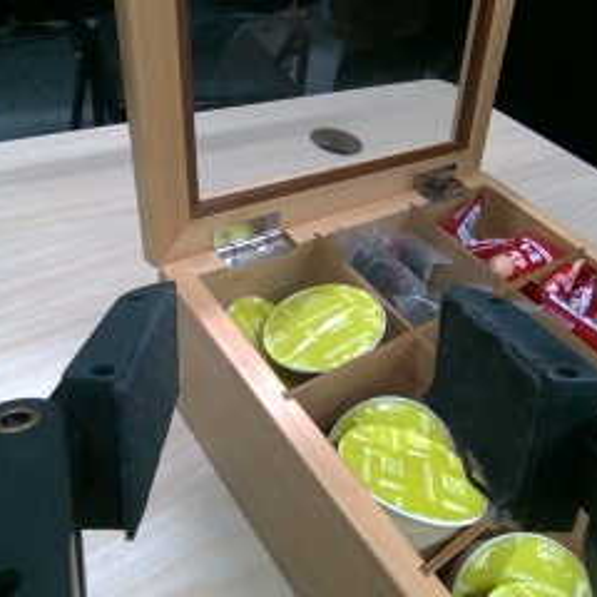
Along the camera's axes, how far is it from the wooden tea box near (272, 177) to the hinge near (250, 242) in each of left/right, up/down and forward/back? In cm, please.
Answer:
1.1 cm to the left, 3.2 cm down, 0.9 cm back
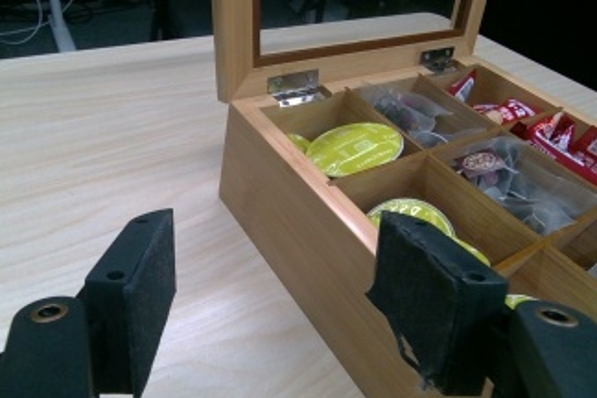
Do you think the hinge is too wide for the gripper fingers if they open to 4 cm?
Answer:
no
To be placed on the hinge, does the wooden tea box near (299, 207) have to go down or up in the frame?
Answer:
up
